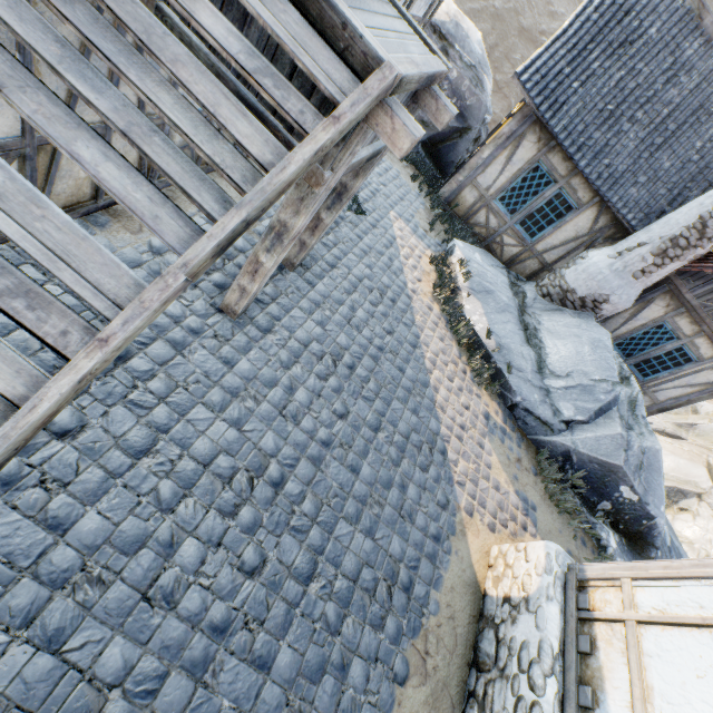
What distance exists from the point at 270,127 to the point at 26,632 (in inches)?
152

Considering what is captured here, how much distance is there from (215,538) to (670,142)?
11.7 m

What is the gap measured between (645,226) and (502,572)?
8461mm

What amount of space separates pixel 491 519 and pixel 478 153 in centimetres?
849

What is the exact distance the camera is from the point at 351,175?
415 centimetres

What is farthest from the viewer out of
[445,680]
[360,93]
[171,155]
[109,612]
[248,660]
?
[445,680]

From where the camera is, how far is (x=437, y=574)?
14.7 ft

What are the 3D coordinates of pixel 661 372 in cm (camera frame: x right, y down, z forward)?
(847, 45, 991)

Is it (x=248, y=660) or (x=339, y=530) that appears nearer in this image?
(x=248, y=660)

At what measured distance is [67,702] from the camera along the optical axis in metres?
2.31

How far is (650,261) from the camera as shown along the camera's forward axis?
7898 mm

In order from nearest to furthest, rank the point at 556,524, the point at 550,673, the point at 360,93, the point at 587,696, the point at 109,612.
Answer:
the point at 360,93, the point at 109,612, the point at 587,696, the point at 550,673, the point at 556,524

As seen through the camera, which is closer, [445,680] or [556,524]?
[445,680]

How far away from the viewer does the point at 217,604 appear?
3014mm

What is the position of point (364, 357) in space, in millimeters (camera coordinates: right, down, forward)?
(128, 9, 5473)

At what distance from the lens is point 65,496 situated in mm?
2752

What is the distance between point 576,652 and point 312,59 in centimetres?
566

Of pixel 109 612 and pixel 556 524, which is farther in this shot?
pixel 556 524

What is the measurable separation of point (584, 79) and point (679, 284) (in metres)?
5.06

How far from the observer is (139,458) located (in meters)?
3.15

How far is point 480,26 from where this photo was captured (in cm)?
3294

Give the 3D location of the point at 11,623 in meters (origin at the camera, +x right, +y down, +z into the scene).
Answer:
(-2.25, 1.74, 2.32)

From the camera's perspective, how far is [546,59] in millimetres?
7500
